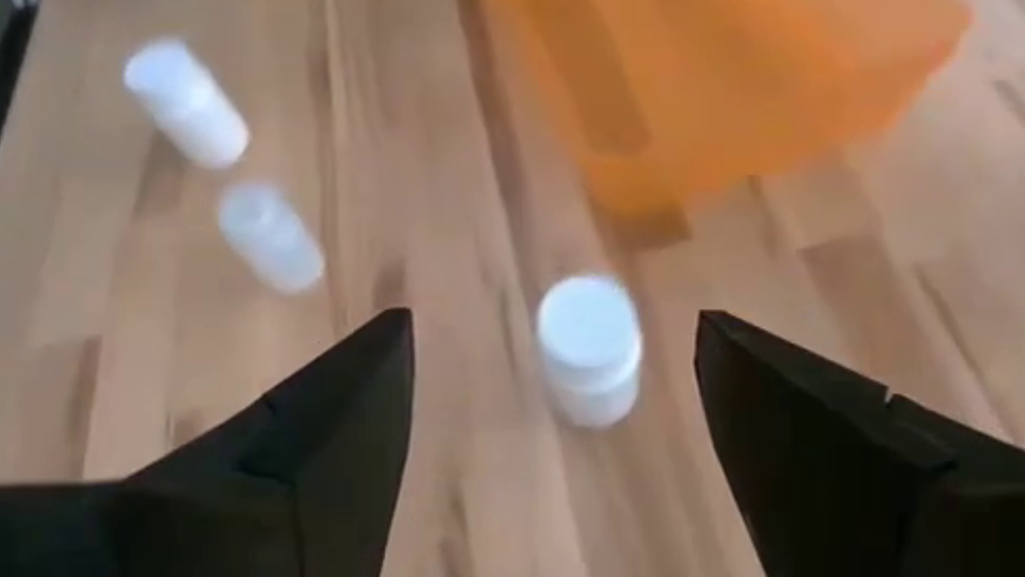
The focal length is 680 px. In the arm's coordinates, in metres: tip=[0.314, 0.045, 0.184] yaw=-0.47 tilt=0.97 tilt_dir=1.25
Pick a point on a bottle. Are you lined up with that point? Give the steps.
Bottle: at (173, 83)
Where the gripper would land if lowered straight down: (623, 536)
Offset right in the picture: about -0.209 m
Offset up in the picture: about 0.209 m
Picture right, in the arm's axes = (cos(yaw), sin(yaw)) = (cos(-0.47), sin(-0.47)) = (0.892, -0.453)
Picture up, in the arm's axes = (-sin(yaw), cos(yaw)) = (0.453, 0.892)
Move = offset right * picture right + offset up * picture up = -0.209 * (0.892, -0.453) + 0.209 * (0.453, 0.892) = (-0.092, 0.281) m
Target = tip + move = (0.314, 0.045) + (-0.092, 0.281) = (0.222, 0.326) m
Length of the move = sqrt((-0.092)^2 + 0.281^2) = 0.296 m
Lined up (within 0.02 m)? 0.296 >= 0.02, so no
